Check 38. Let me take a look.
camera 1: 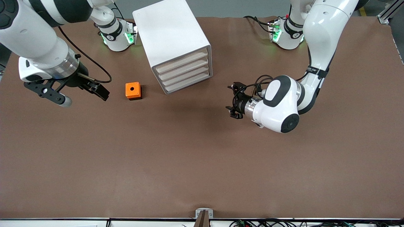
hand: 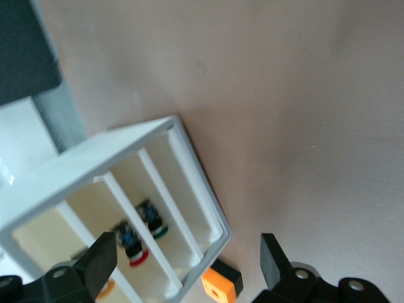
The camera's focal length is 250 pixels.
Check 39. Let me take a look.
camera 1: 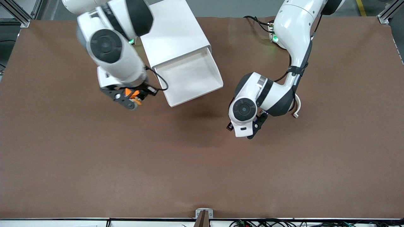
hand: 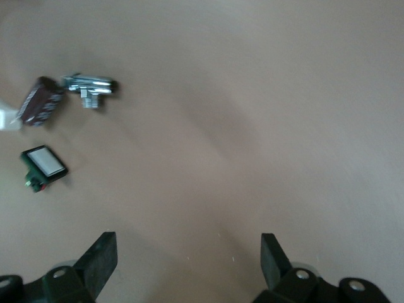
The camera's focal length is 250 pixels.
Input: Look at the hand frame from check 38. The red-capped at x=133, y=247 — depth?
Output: 43.6 centimetres
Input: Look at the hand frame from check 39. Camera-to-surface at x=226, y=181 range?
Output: 27.8 centimetres
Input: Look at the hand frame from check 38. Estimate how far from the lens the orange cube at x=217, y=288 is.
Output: 58.1 centimetres
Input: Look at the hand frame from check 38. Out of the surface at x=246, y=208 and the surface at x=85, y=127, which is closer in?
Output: The surface at x=246, y=208
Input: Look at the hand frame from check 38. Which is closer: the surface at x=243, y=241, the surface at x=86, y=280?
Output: The surface at x=86, y=280
